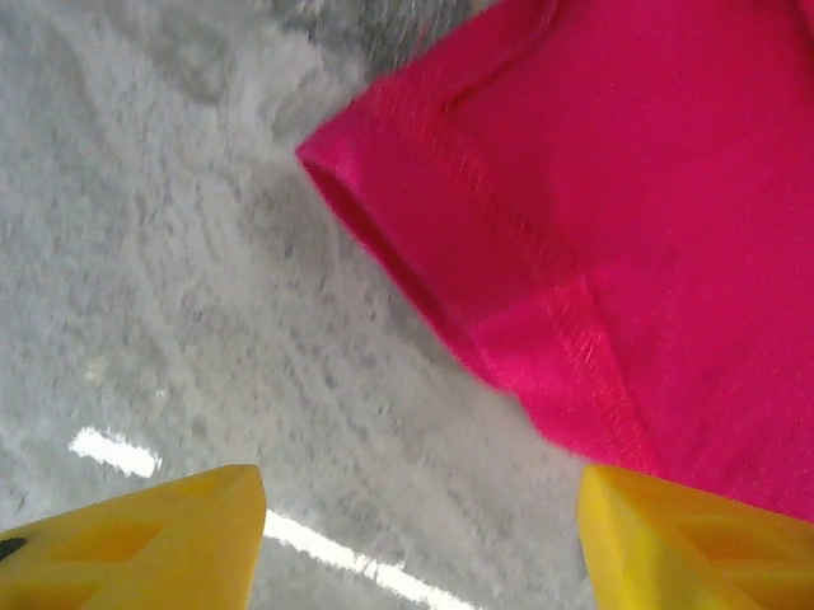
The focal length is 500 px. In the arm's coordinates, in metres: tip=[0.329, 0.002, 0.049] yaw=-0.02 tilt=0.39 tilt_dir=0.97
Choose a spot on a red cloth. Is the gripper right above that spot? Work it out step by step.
Red cloth: pixel (580, 183)
Going straight down, the gripper lands at: (390, 427)
Offset right in the image ≈ 0.048 m
Offset up in the image ≈ 0.061 m
Image right, in the arm's axes = (cos(yaw), sin(yaw)) = (cos(-0.02), sin(-0.02)) = (1.000, -0.020)
Image up, in the arm's axes = (-sin(yaw), cos(yaw)) = (0.020, 1.000)
Move = offset right * image right + offset up * image up = 0.048 * (1.000, -0.020) + 0.061 * (0.020, 1.000) = (0.049, 0.060) m
New position = tip + move = (0.329, 0.002) + (0.049, 0.060) = (0.378, 0.062) m
Length of the move = sqrt(0.049^2 + 0.060^2) = 0.077 m
Lined up (within 0.02 m)? 0.077 >= 0.02, so no
